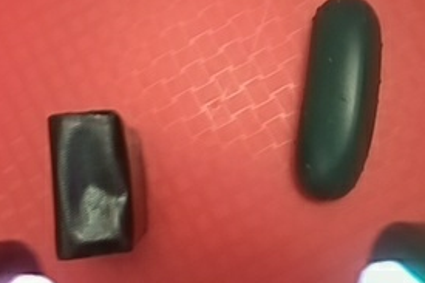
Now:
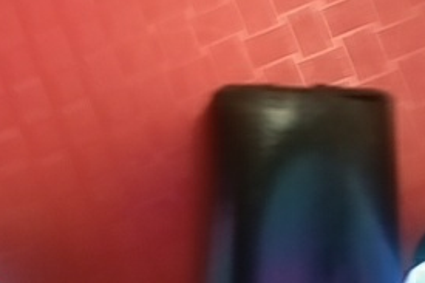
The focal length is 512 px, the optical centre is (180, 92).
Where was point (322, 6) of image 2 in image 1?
[133, 72]
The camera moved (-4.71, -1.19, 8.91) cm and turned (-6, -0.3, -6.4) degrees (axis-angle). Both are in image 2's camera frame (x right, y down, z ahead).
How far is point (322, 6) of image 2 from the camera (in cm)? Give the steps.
Match in image 1: (133, 72)
Lens distortion: small
Without the rotation = (133, 72) rotated by (6, 0.3, 6.4) degrees = (141, 13)
Shift in x = 141 - 322 = -181 px
Pixels from centre = 141 - 180 = -39 px
Depth = (focal length * move right - pixels from centre * move ahead) / shift = (512 * (-4.71) - (-39) * 8.91) / (-181) = (-2411.52 - (-347.49)) / (-181) = -2064.03 / (-181) = 11.4 cm
